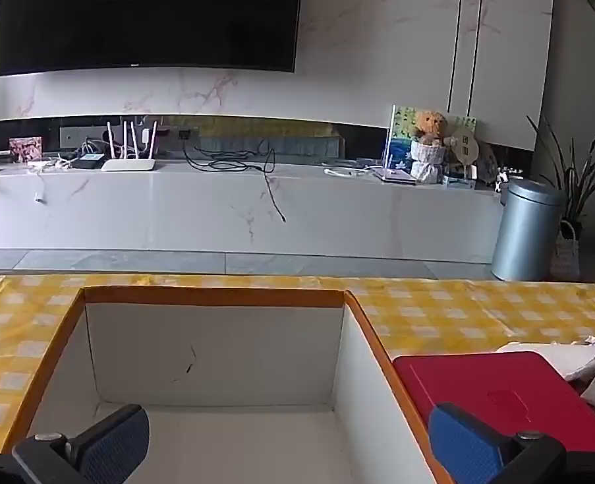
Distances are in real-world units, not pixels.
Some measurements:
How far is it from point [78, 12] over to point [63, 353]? 1.78 m
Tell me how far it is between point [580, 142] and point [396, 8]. 1.17 m
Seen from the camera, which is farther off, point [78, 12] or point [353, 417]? Point [78, 12]
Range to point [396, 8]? 1.88 m
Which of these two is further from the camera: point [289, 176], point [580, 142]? Point [580, 142]
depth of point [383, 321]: 0.59 m
